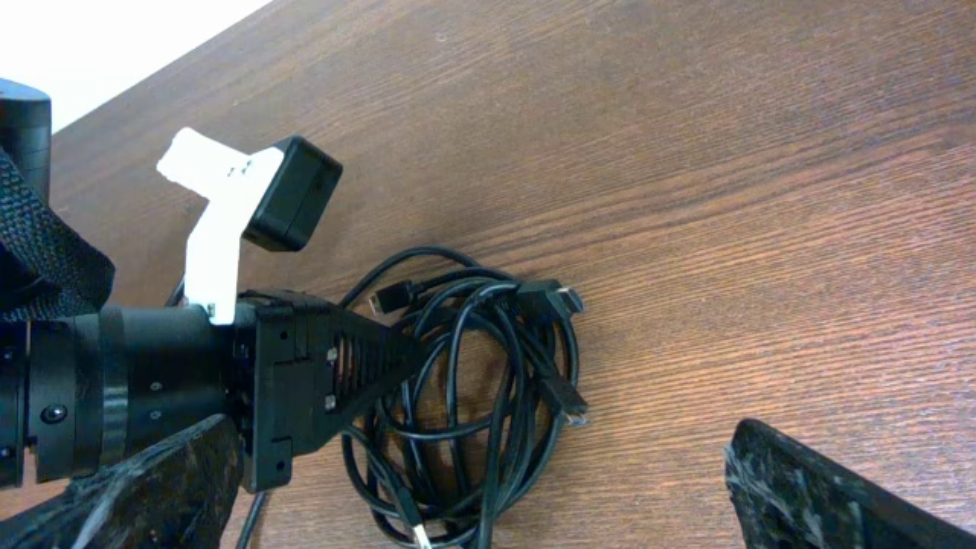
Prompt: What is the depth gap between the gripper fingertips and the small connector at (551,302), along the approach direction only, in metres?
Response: Approx. 0.138 m.

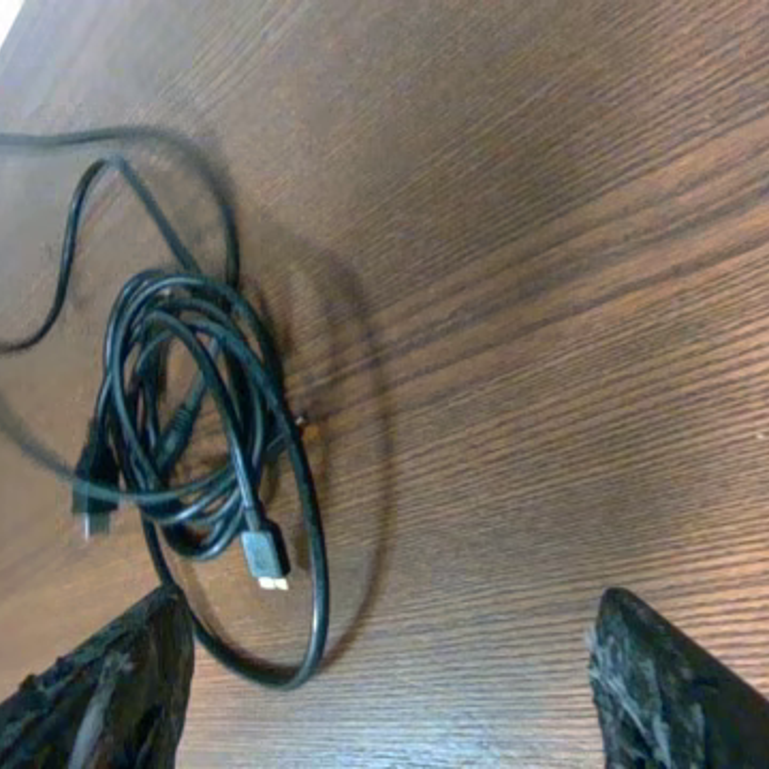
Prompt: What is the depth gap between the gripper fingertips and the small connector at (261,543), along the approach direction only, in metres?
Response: Approx. 0.134 m.

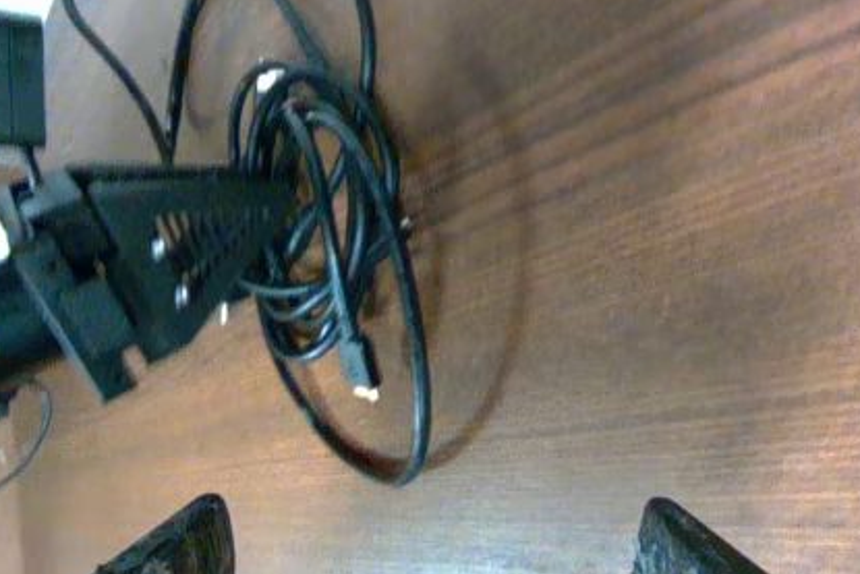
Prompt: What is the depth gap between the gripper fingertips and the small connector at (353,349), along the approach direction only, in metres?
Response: Approx. 0.149 m.

